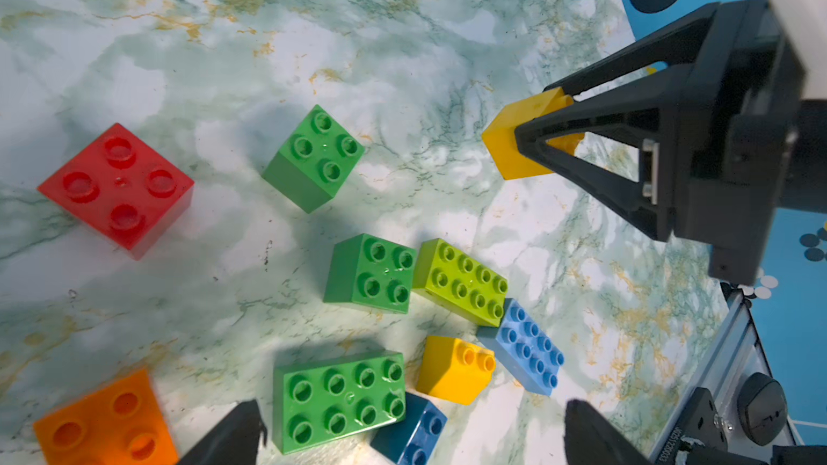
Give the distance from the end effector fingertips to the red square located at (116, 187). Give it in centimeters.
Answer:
Around 12.2 centimeters, I'd say.
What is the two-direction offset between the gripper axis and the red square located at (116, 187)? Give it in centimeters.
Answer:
It's 10.2 centimeters left and 4.0 centimeters up in the gripper's frame.
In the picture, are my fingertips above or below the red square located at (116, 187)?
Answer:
In the picture, the fingertips are below the red square located at (116, 187).
